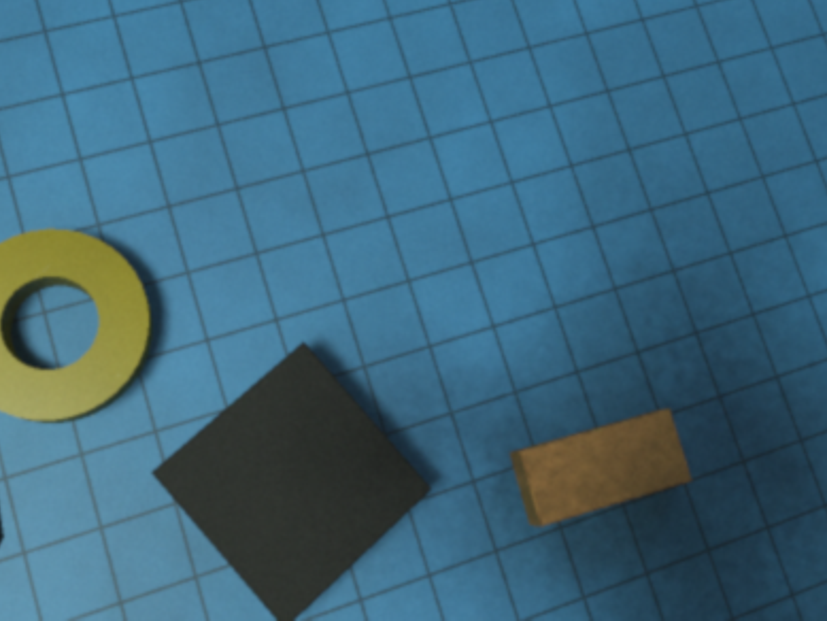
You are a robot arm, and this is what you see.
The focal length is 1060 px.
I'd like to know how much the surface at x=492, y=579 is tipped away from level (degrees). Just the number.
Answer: 0
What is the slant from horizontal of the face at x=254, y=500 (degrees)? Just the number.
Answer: 0
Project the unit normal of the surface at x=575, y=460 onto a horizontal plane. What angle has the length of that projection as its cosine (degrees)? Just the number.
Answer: 90
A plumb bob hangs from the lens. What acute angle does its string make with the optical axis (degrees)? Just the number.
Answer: 13
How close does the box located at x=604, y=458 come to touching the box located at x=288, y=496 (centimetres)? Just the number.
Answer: 4
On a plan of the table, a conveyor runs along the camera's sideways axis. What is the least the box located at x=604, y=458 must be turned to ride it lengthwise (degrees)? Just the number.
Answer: 15
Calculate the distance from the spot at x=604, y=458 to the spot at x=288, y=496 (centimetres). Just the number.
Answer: 12
